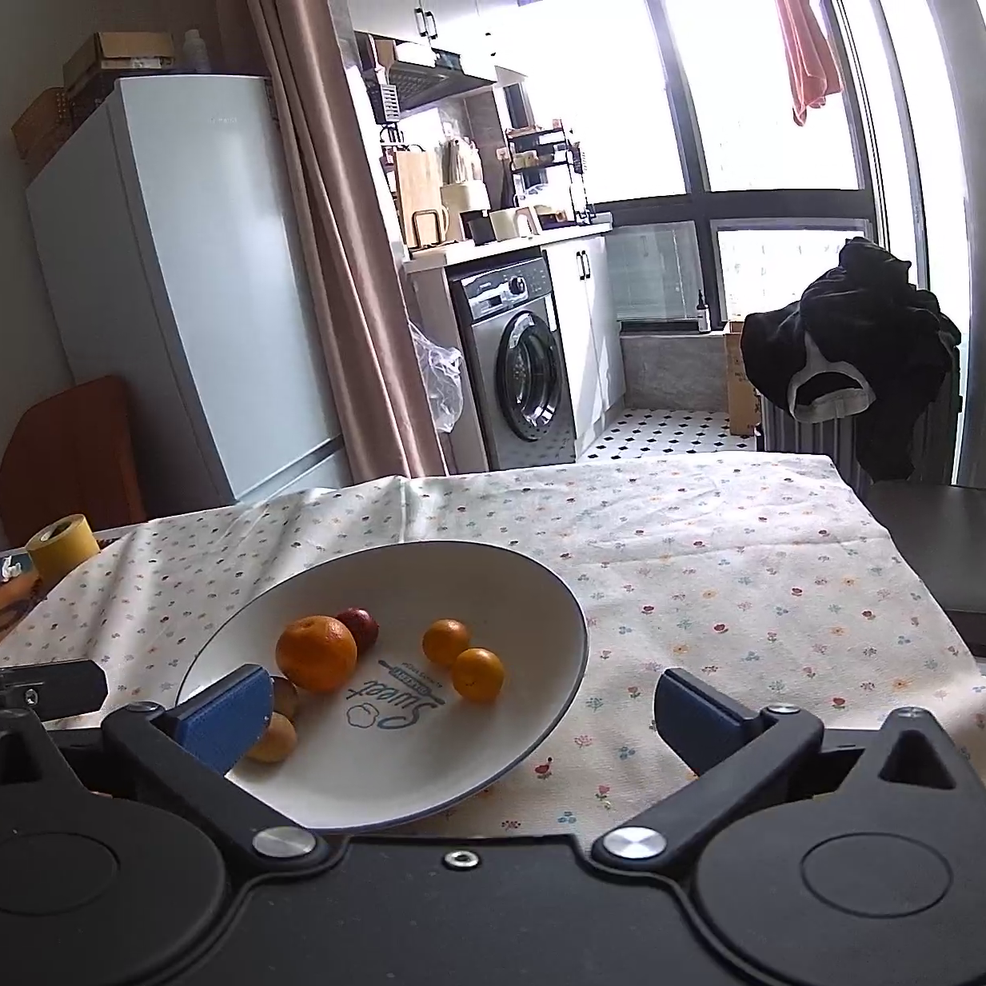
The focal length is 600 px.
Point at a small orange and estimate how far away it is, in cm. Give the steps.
Pixel: (446, 642)
Opposite edges: (429, 660), (461, 623)
Size in the image = sqrt((461 - 429)^2 + (660 - 623)^2) = 49 px
Actual size ≈ 2.6 cm
Depth = focal length * actual size / size in the image = 600 * 2.6 / 49 = 31.8 cm
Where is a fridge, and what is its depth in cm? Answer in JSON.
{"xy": [181, 281], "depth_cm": 93.2}
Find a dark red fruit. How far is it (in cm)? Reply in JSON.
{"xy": [361, 626], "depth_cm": 33.6}
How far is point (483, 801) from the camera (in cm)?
23.7
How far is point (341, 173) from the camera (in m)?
1.13
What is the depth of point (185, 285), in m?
0.94
